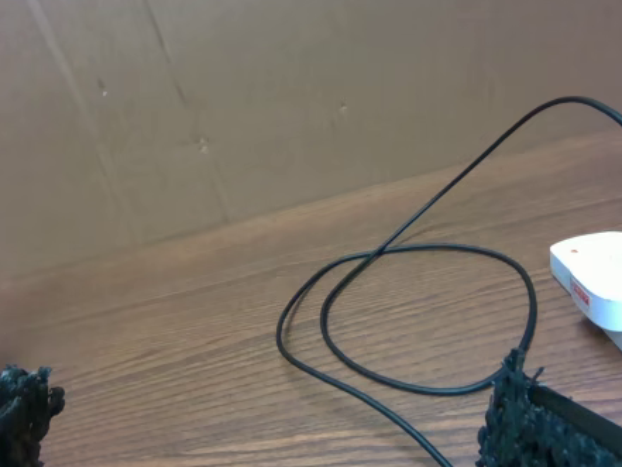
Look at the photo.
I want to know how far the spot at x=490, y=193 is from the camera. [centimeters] About 53 centimeters.
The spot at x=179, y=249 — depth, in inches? About 25 inches.
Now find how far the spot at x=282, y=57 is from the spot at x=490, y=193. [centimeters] About 29 centimeters.
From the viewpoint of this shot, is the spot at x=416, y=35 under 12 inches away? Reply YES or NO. NO.
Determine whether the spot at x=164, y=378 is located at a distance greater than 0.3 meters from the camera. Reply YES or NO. YES.
